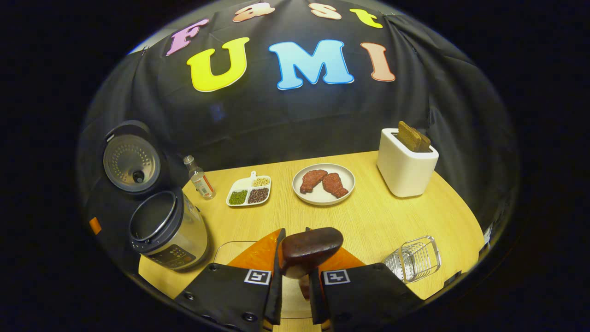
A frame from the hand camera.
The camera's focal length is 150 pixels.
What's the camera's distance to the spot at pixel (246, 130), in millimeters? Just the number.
643

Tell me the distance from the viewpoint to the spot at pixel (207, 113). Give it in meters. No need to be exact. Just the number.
0.57

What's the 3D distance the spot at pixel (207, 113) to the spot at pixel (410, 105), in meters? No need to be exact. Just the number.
1.12

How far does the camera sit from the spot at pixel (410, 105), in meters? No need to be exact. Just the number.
0.62

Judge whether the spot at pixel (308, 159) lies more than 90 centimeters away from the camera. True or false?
False

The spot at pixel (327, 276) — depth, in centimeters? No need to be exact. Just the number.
6

